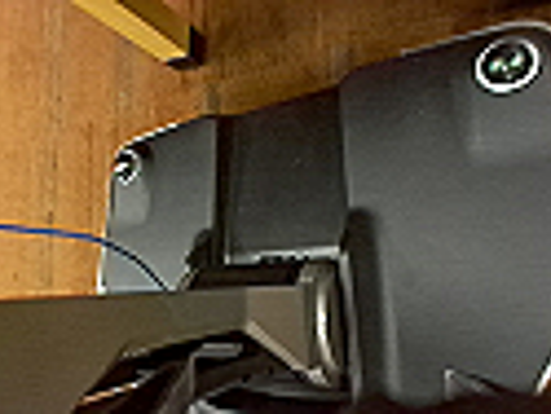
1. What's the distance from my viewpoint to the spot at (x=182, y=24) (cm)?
The spot at (x=182, y=24) sits about 88.1 cm away.
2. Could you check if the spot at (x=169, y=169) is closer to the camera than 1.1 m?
Yes
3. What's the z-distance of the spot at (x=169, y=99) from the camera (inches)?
39.3 in from the camera.
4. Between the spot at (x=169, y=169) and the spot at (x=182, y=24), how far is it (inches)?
My estimate is 17.6 in.
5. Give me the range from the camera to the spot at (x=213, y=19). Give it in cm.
Somewhere near 95.8 cm.
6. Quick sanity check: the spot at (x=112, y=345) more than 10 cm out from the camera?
Yes
